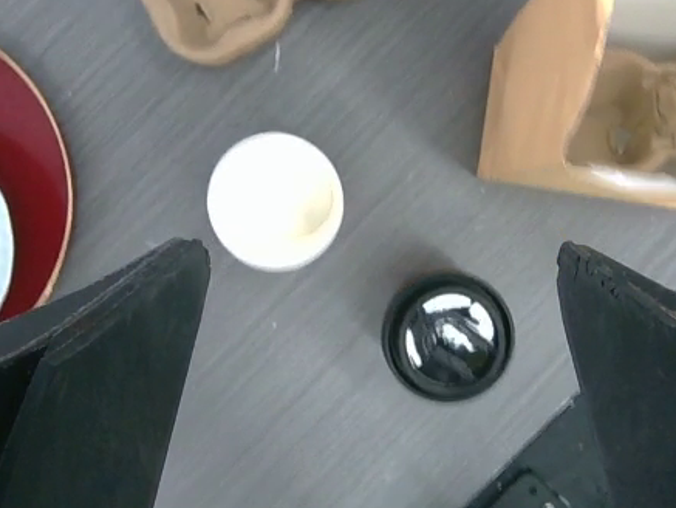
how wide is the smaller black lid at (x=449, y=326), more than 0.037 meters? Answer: yep
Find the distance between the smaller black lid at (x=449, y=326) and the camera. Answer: 0.396 meters
